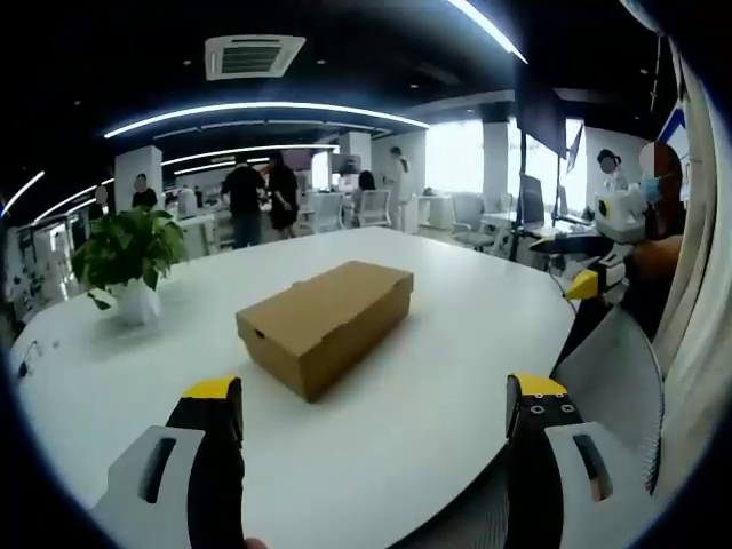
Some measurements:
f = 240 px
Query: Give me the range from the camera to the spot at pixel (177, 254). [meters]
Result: 0.491 meters
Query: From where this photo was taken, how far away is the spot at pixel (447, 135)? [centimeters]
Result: 492.5 centimeters
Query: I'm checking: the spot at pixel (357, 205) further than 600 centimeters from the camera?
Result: no
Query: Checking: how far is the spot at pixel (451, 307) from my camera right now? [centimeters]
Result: 52.9 centimeters
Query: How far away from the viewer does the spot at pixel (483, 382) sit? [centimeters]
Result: 30.8 centimeters
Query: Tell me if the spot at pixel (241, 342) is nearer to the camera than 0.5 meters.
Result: yes
